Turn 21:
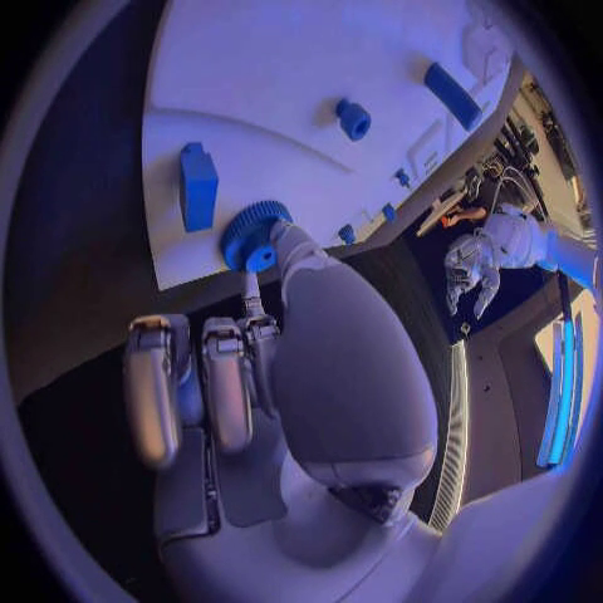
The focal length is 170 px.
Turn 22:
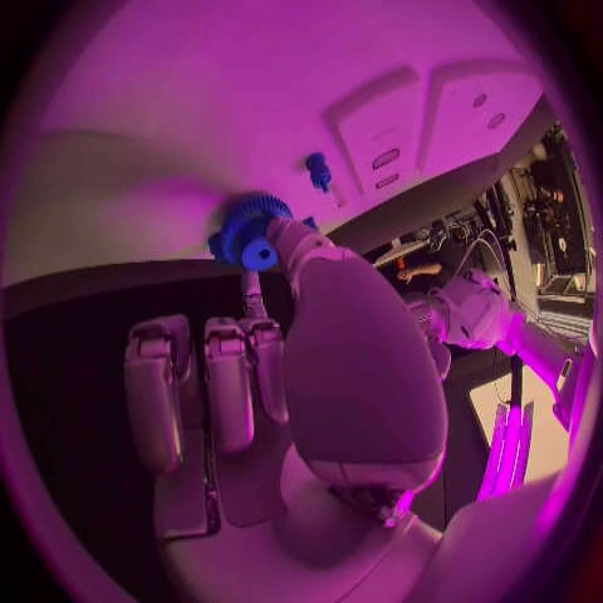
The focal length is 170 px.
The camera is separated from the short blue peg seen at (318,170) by 3.8 inches.
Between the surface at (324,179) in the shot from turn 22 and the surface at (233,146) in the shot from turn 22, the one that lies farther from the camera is the surface at (324,179) in the shot from turn 22.
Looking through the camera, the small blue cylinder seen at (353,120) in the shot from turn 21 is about 2.2 inches away.
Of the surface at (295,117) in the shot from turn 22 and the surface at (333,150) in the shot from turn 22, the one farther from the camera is the surface at (333,150) in the shot from turn 22.
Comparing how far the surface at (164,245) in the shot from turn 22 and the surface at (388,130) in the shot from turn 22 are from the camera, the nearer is the surface at (388,130) in the shot from turn 22.
